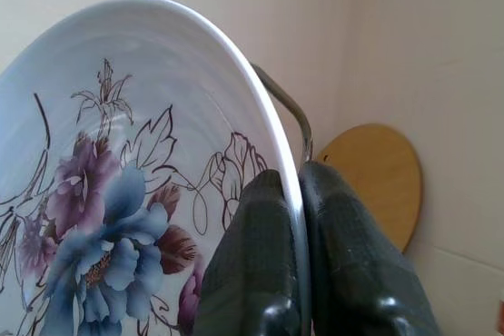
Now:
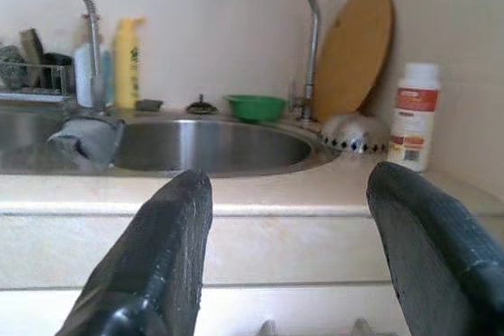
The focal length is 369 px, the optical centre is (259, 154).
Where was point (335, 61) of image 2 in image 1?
hidden
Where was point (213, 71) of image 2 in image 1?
hidden
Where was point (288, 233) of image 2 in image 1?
out of view
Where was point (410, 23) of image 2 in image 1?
[458, 188]
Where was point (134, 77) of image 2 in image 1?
hidden
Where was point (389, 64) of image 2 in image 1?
[420, 229]
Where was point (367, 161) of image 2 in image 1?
out of view
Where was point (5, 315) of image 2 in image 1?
out of view
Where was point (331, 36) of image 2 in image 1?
hidden
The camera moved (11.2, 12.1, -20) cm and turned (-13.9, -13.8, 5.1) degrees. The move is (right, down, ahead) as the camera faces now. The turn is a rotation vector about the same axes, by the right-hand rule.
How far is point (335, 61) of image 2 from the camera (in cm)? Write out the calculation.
Match in image 1: hidden, so can't triangulate
Estimated depth ≈ 79.6 cm
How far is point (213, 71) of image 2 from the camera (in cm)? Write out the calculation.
Match in image 1: hidden, so can't triangulate
Estimated depth ≈ 87.6 cm
